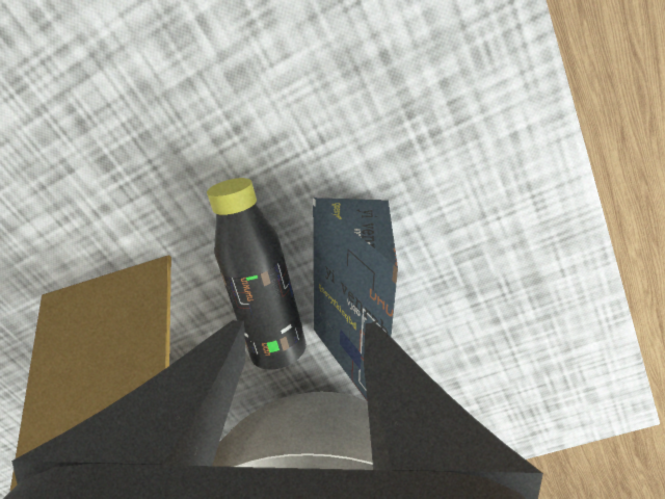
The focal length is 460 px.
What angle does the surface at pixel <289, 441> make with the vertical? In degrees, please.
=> 1 deg
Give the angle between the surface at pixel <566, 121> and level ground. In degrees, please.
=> 0 deg
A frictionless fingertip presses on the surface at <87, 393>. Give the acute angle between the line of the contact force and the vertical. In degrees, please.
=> 56 deg
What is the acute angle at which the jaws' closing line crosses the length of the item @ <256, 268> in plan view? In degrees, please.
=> 79 deg
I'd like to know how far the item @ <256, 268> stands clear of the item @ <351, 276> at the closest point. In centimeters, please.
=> 1.2 cm
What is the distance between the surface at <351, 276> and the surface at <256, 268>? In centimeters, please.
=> 6.4 cm
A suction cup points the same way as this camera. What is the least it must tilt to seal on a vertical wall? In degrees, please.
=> 60 deg
